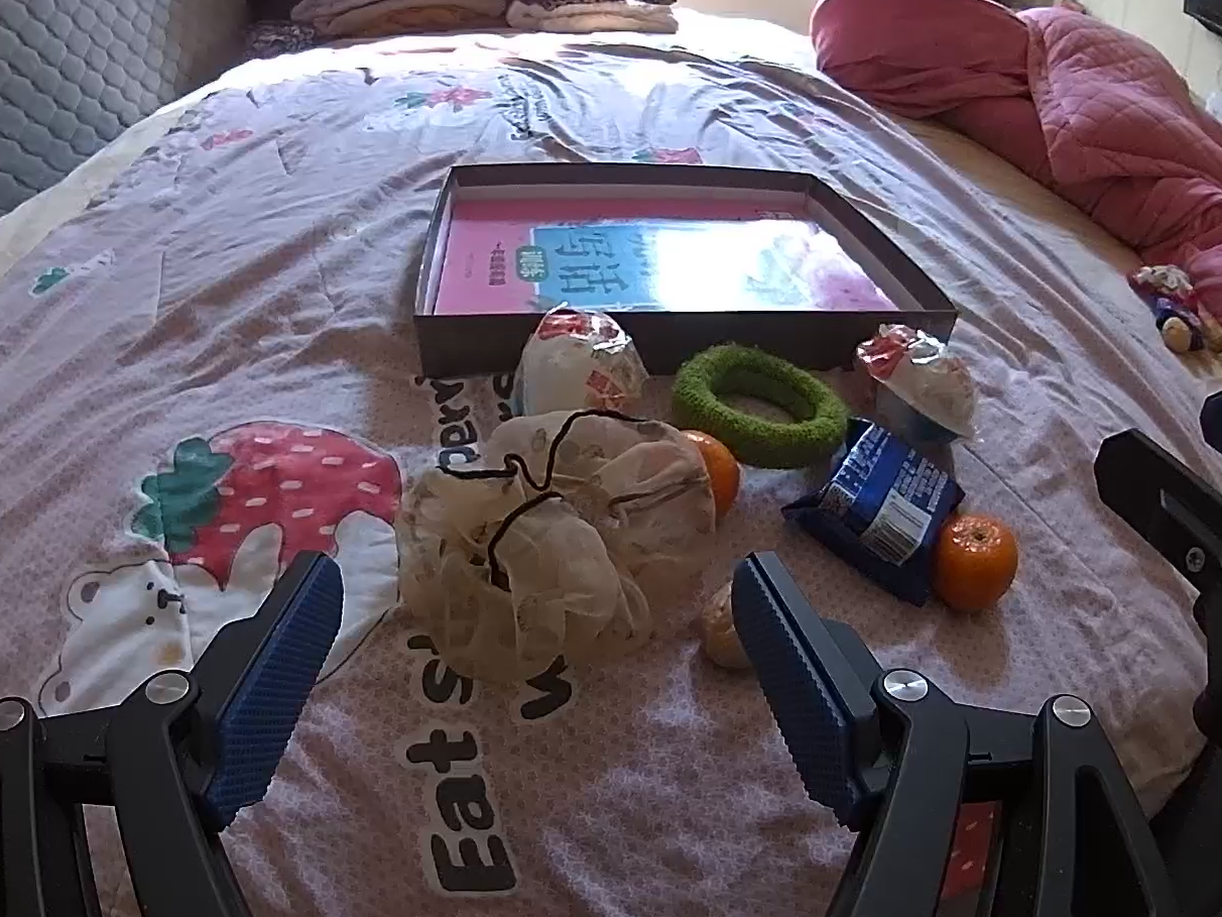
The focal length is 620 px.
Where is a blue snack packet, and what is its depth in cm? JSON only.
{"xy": [881, 500], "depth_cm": 21.3}
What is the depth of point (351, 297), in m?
0.359
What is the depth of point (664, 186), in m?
0.474
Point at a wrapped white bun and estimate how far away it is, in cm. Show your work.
Pixel: (579, 364)
Endpoints: (520, 362), (637, 354)
Apparent size = sqrt((637 - 520)^2 + (362 - 354)^2) = 117 px
True size ≈ 4.8 cm
Distance = focal length * true size / apparent size = 620 * 4.8 / 117 = 25.4 cm
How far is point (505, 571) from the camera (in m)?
0.172
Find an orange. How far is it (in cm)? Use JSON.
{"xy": [720, 475], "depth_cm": 22.2}
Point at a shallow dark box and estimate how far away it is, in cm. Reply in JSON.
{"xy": [685, 349], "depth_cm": 29.8}
